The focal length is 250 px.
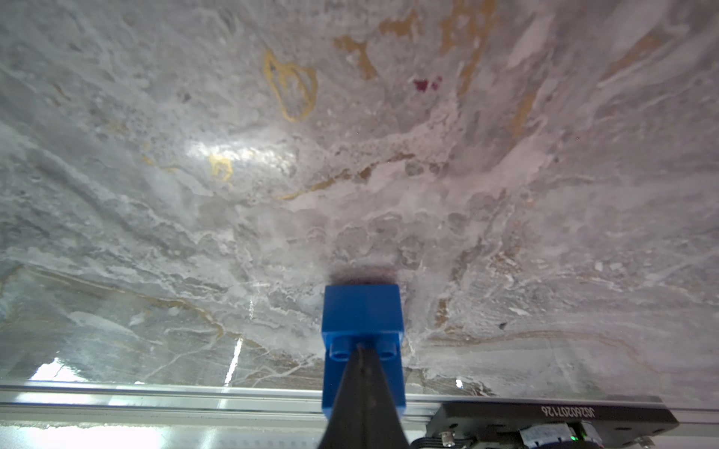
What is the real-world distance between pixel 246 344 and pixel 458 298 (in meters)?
0.119

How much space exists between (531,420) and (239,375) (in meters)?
0.225

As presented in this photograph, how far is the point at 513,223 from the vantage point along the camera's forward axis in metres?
0.096

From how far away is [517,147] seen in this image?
0.079 m

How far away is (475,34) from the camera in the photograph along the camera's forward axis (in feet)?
0.203

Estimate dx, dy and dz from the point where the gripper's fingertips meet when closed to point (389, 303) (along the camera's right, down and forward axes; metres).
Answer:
(0.011, -0.020, 0.005)

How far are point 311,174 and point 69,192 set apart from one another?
0.273 feet

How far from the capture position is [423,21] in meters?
0.060

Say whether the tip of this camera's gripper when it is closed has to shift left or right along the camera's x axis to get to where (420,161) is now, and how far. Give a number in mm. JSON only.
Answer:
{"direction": "right", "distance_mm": 19}

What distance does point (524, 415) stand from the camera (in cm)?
20.1

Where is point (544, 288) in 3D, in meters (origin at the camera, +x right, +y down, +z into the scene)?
(0.087, 0.031, 0.119)

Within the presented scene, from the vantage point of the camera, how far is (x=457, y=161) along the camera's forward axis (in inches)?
3.19

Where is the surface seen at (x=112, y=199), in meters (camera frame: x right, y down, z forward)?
(-0.086, -0.006, 0.088)

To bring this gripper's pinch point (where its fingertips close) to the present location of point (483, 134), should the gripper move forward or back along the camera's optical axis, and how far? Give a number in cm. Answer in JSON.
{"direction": "back", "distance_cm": 1.9}

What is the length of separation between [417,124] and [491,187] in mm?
35

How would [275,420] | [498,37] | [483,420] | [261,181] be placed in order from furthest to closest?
[275,420]
[483,420]
[261,181]
[498,37]

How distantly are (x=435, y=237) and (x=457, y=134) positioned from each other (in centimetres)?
3.9

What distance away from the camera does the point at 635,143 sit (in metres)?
0.078

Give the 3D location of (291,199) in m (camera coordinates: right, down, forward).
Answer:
(-0.024, -0.006, 0.088)

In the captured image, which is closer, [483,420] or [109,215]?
[109,215]

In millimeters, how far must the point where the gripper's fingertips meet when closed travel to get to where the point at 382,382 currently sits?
20

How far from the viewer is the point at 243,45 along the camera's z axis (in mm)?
62

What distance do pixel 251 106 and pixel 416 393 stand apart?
20.3cm

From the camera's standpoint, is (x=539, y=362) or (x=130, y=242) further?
(x=539, y=362)

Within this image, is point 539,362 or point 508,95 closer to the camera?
point 508,95

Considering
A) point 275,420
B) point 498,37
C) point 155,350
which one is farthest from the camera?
point 275,420

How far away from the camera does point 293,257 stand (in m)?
0.105
